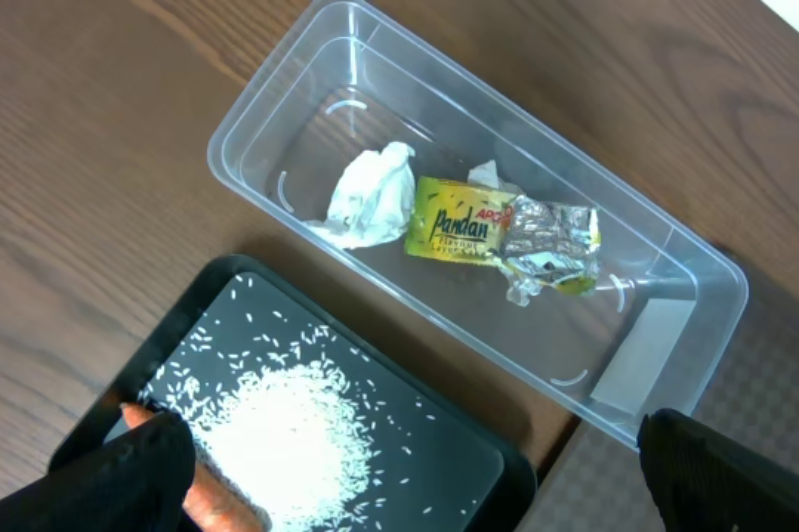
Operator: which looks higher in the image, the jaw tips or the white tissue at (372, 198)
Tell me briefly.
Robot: In the image, the white tissue at (372, 198) appears higher than the jaw tips.
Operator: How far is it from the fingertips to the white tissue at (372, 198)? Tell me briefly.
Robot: Looks like 244 millimetres.
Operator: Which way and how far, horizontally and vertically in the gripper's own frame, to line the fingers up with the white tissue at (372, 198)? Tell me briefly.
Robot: Go 28 millimetres left and 30 millimetres down.
